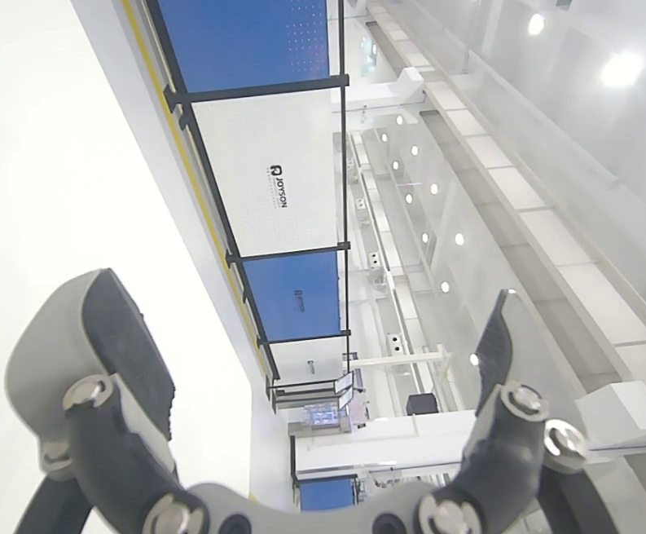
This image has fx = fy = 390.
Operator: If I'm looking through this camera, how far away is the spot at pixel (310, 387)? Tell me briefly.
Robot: The spot at pixel (310, 387) sits 423 cm from the camera.
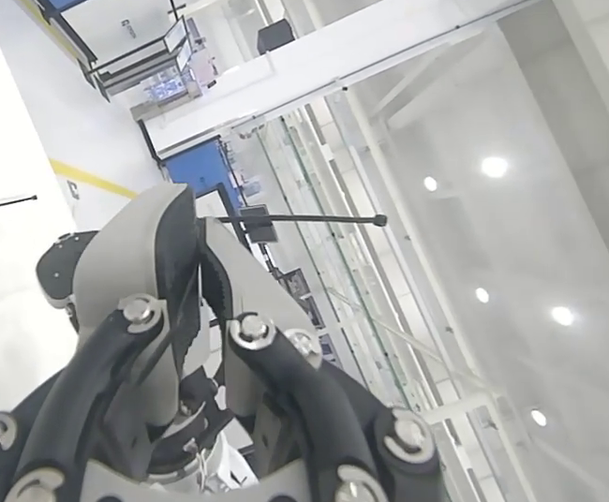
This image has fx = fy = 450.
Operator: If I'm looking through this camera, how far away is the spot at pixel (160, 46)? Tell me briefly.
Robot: The spot at pixel (160, 46) sits 351 cm from the camera.
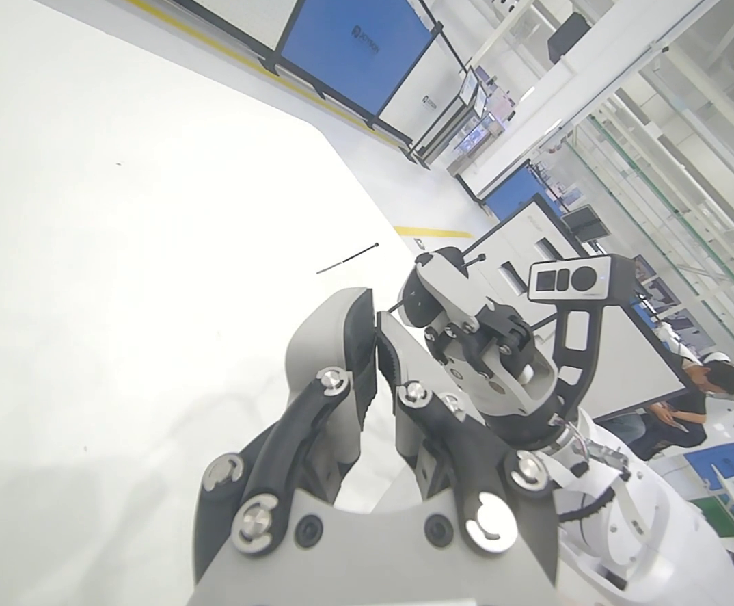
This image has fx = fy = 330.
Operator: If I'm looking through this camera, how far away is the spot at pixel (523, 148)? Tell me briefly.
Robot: The spot at pixel (523, 148) sits 338 cm from the camera.
